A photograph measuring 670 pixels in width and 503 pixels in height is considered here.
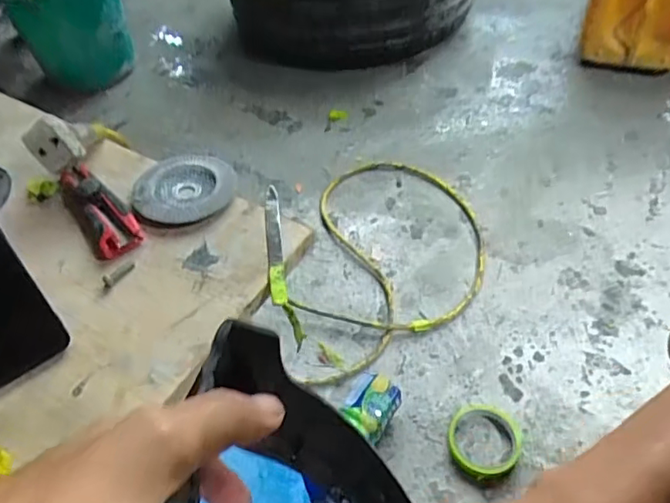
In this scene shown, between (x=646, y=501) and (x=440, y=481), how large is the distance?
47.4 centimetres

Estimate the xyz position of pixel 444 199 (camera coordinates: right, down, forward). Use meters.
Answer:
(0.199, -0.095, 1.003)

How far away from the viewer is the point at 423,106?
1195mm

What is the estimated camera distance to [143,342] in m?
0.409

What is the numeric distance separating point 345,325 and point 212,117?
2.048 feet

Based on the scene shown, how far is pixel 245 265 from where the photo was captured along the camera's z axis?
1.492 feet

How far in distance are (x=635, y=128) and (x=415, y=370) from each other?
2.269 feet

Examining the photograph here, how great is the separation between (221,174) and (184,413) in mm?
379

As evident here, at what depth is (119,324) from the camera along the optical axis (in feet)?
1.370

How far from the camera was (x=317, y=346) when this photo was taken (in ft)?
2.730

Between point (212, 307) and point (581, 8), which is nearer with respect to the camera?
point (212, 307)

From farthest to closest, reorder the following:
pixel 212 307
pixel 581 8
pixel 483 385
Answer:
pixel 581 8, pixel 483 385, pixel 212 307

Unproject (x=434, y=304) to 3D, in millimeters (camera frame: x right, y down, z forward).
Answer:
(156, 83, 864)

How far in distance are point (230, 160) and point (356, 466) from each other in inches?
36.77

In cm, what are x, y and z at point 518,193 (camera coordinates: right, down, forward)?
(33.5, -10.7, 100.9)

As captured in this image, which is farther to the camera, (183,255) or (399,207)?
(399,207)

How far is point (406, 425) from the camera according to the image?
74.5cm

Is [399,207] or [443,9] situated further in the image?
[443,9]

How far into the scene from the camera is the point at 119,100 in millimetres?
1314

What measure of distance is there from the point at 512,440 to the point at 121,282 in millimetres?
539

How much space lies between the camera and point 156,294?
1.436ft

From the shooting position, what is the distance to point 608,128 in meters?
1.093

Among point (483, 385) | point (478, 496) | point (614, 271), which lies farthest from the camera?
point (614, 271)
